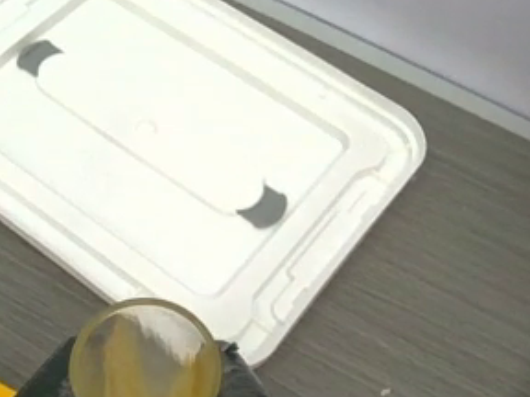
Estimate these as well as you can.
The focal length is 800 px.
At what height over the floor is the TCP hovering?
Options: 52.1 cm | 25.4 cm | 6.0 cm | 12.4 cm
25.4 cm
